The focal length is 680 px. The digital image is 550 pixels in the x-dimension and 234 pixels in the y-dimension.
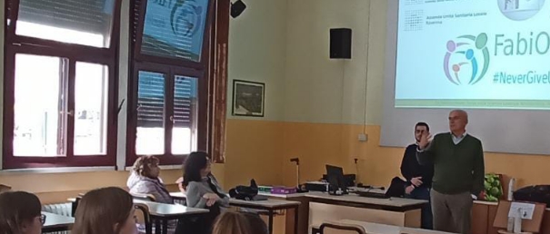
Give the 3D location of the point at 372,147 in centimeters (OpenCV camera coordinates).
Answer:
(128, 40, 908)

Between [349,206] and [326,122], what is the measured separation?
2.52 metres

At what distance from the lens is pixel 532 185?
781 cm

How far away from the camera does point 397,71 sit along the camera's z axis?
8.80 metres

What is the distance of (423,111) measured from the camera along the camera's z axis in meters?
8.58

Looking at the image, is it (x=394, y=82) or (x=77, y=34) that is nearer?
(x=77, y=34)

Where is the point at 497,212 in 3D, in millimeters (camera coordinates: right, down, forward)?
(2427, 1051, 7579)

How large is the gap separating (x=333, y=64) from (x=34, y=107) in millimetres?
4369

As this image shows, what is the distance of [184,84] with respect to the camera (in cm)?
806

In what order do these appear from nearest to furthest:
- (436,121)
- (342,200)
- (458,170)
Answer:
(458,170)
(342,200)
(436,121)

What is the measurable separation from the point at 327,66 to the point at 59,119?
4088 mm

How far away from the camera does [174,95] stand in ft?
26.0

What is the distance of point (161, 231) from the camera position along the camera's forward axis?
5.83 meters

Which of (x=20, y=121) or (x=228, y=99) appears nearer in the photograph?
(x=20, y=121)

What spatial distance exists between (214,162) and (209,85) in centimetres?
96

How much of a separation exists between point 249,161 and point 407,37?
8.55ft

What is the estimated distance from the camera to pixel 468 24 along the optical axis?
8.24m

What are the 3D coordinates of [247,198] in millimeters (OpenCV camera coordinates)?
(-288, 846, 7062)

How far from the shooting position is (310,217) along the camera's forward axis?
7664 mm

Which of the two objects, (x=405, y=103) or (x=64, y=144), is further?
(x=405, y=103)

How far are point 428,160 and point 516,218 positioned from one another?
168cm

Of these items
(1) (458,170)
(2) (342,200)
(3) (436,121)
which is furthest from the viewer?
(3) (436,121)

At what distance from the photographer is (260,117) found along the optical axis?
30.6 ft
